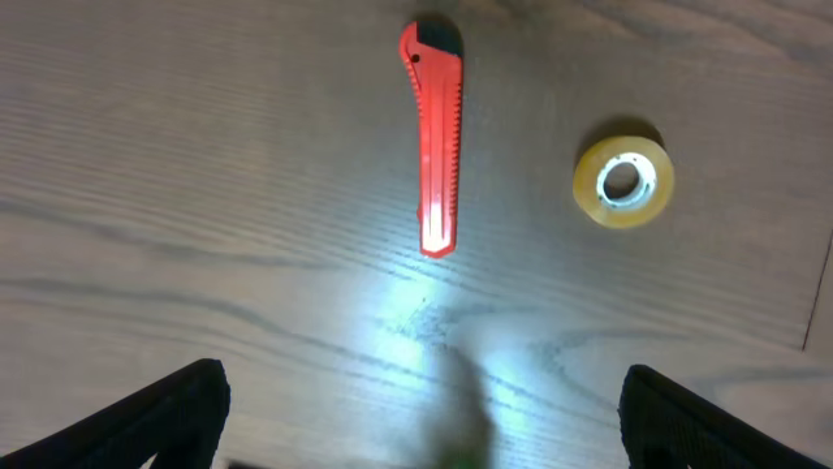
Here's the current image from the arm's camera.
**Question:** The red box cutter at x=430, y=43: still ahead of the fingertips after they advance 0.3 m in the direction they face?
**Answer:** no

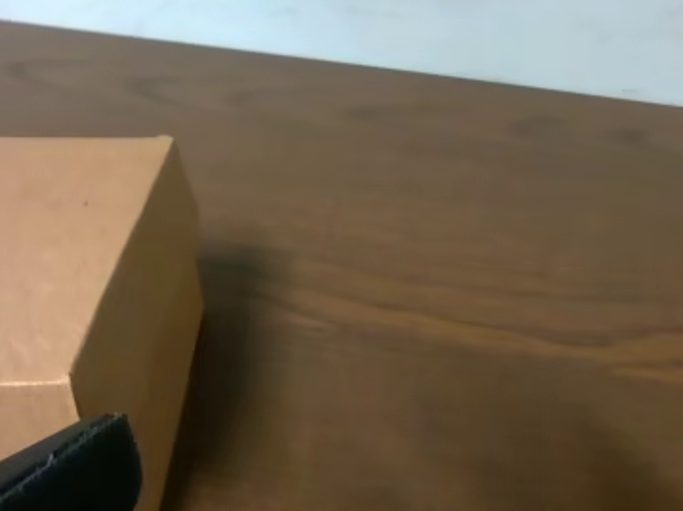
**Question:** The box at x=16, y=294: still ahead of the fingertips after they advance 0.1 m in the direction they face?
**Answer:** no

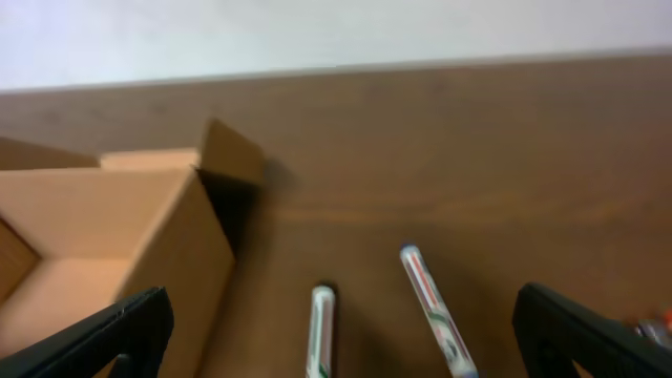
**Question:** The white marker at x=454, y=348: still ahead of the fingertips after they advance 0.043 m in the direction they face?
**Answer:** yes

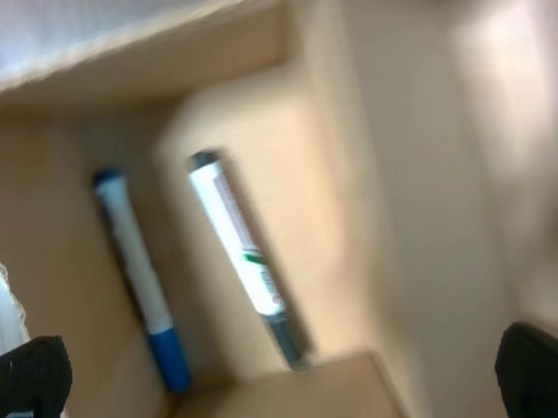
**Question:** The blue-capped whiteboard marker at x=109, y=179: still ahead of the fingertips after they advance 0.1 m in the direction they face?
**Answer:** yes

